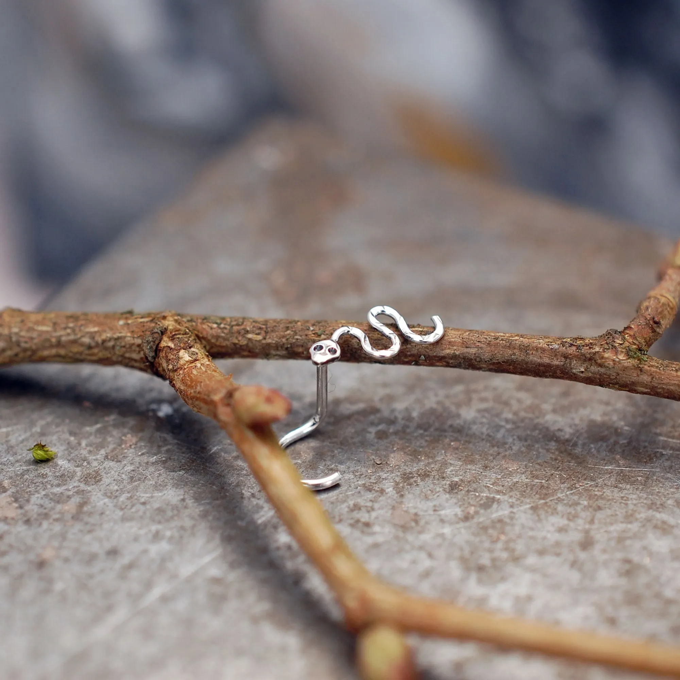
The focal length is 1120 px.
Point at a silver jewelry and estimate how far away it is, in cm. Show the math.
Location: (333, 354)
Endpoints: (284, 448), (395, 310)
Size in the image = √((395 - 284)² + (448 - 310)²) = 177 px
Actual size ≈ 1.4 cm
Distance = focal length × actual size / size in the image = 1120 × 1.4 / 177 = 8.9 cm
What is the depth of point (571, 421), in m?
0.096
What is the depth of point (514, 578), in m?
0.079
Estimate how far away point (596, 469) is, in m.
0.090
